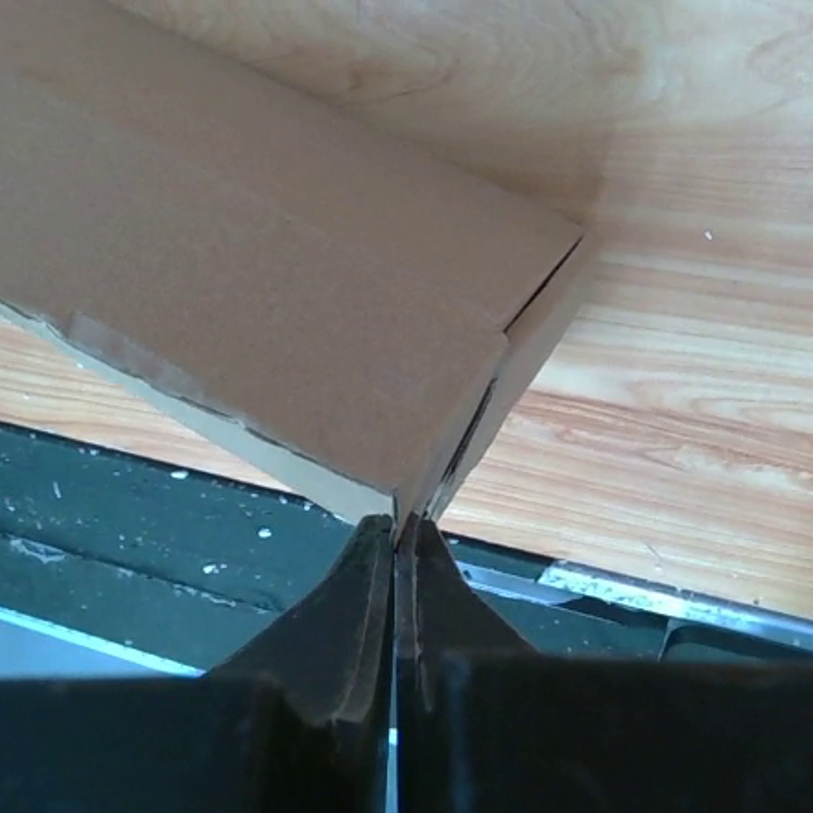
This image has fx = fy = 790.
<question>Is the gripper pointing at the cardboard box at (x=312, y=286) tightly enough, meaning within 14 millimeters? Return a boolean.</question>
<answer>false</answer>
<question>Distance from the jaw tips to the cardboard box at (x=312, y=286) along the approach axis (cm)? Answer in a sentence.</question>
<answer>The remaining forward travel before the fingers are even with the cardboard box at (x=312, y=286) is 3.6 centimeters.</answer>
